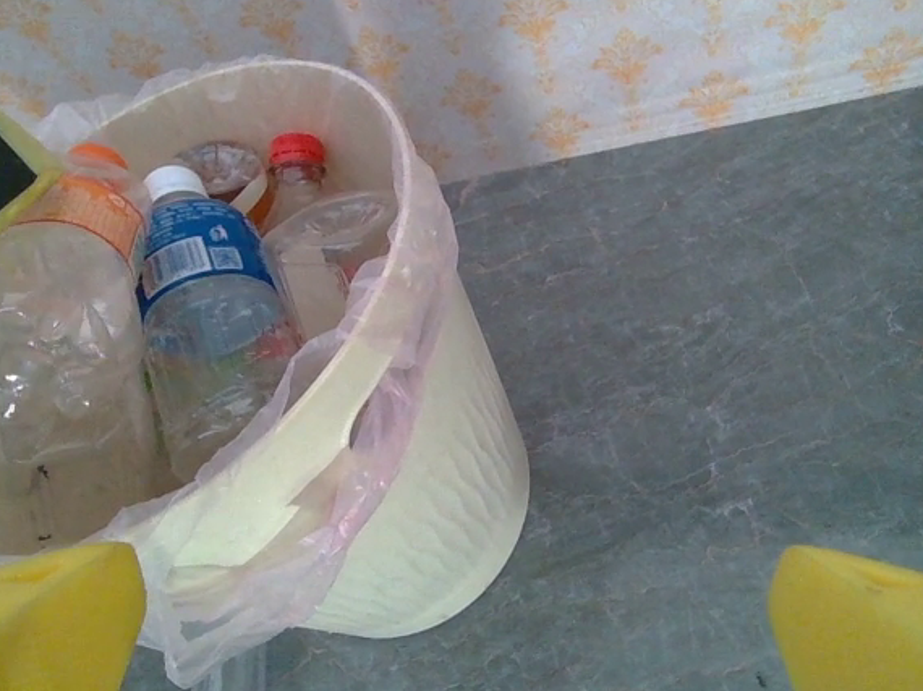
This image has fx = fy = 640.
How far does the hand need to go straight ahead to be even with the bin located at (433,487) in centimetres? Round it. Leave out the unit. 17
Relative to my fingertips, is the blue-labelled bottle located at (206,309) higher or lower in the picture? higher
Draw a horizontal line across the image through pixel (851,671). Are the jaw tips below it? no
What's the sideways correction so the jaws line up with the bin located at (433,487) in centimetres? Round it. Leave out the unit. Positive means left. 1
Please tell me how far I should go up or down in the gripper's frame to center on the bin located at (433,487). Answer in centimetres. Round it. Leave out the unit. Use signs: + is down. 12
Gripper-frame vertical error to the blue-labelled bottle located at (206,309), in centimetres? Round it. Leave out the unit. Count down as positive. 3
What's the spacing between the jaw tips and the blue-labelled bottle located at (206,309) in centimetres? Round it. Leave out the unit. 20
